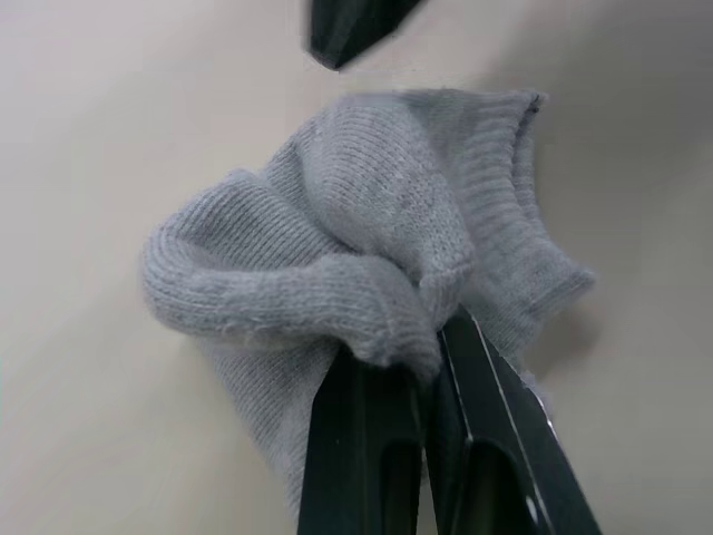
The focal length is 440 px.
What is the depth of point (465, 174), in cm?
10.1
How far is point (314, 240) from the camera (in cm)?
9.5
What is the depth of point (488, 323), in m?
0.091
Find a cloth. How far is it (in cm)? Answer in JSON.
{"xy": [392, 214], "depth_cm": 7.9}
